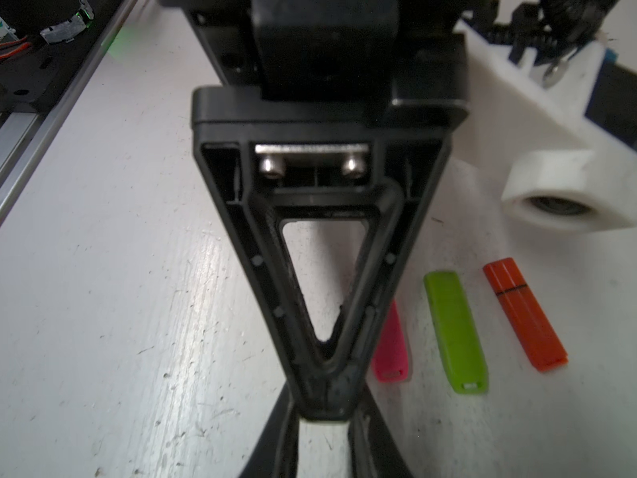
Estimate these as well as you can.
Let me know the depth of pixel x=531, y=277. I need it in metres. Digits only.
0.160
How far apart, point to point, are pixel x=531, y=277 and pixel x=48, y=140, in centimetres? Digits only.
35.4
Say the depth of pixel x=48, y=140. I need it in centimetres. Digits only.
21.1
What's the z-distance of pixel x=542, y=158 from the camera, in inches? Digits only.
3.4
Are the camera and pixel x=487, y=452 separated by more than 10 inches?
No.
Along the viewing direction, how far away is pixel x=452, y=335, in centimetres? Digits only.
13.9
